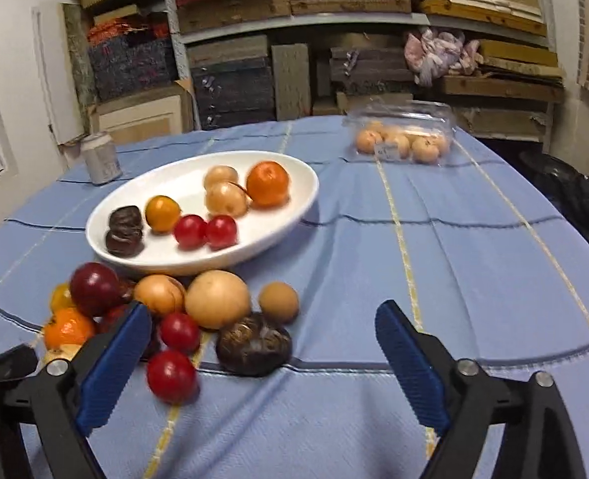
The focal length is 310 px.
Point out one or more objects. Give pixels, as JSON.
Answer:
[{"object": "plate", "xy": [301, 205]}]

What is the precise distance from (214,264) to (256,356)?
8.3cm

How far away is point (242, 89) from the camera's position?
50.87 inches

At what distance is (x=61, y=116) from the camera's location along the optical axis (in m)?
1.157

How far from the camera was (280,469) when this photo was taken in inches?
4.91

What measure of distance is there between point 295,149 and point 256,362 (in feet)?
1.328

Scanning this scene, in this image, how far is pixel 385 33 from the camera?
3.727ft

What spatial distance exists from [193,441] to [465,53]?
150.5 centimetres

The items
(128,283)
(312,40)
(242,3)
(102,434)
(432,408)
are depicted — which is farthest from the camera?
(312,40)

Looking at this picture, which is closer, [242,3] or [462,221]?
[462,221]

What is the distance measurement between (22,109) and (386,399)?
1.683 meters

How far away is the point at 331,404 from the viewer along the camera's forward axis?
0.156 metres

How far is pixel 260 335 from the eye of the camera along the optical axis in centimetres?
17.6

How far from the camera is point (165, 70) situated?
1.282 meters

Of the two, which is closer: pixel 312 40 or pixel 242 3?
pixel 242 3

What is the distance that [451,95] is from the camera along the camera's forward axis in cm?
109.7

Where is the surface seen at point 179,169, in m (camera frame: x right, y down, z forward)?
(-0.162, -0.098, 0.401)

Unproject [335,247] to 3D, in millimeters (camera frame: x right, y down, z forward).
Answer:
(37, 7, 274)
